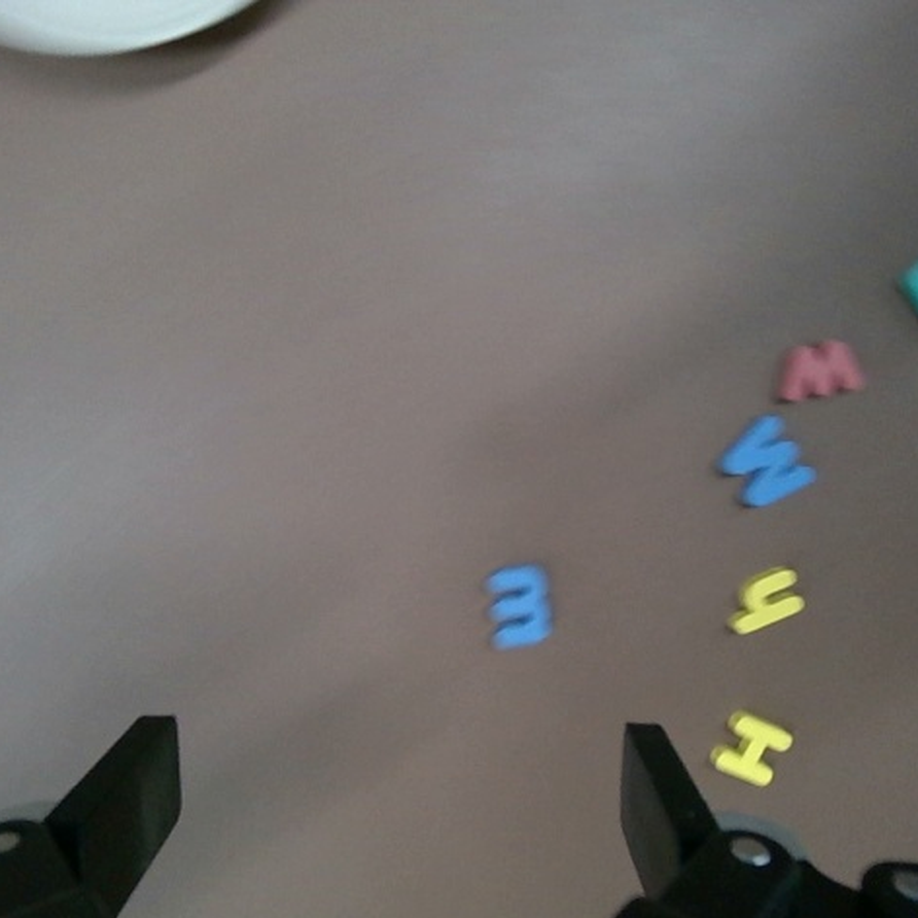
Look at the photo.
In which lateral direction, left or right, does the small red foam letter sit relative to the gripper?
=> right
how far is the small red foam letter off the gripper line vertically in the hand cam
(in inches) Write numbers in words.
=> four inches up
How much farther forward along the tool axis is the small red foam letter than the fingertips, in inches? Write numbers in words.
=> eight inches
